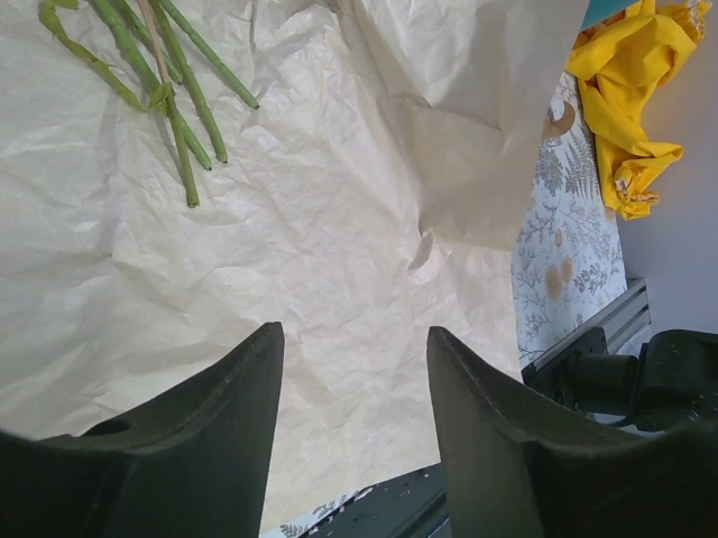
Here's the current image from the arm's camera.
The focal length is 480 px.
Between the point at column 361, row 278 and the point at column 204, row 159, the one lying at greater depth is the point at column 361, row 278.
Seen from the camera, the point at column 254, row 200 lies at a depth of 275 millimetres.
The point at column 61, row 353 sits 188 millimetres from the camera.
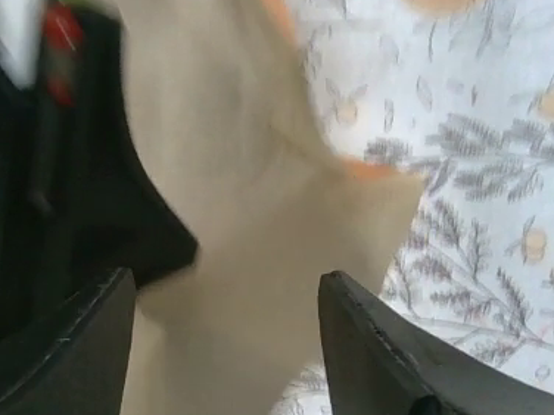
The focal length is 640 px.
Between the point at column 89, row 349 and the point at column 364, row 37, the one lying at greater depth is the point at column 364, row 37.
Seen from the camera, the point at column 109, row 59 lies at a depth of 155 millimetres.
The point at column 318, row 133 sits 279 millimetres from the camera.
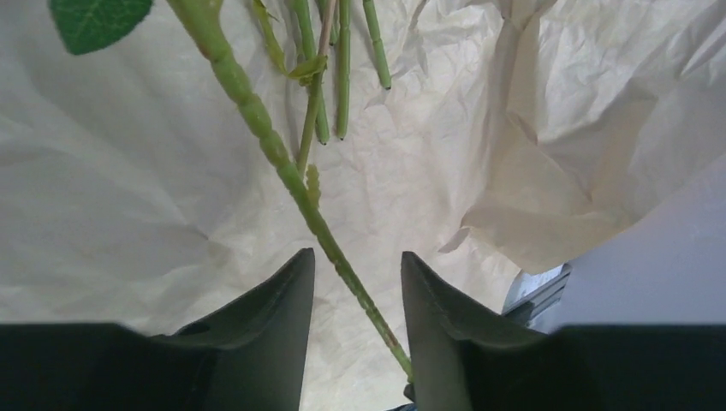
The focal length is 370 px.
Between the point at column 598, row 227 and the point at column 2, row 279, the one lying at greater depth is the point at column 598, row 227.
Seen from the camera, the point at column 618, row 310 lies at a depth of 687 millimetres.
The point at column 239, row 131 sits 146 millimetres from the camera.
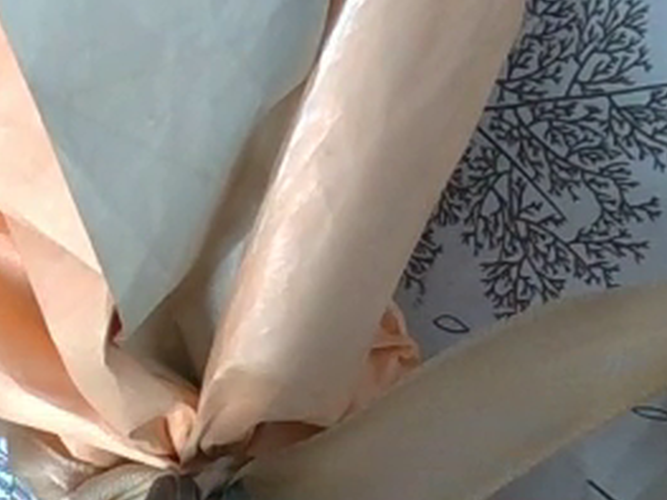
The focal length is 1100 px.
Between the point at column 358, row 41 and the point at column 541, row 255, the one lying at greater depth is the point at column 541, row 255.
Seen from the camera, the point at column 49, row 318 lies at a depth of 133 millimetres.
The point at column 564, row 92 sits 165 millimetres from the camera.
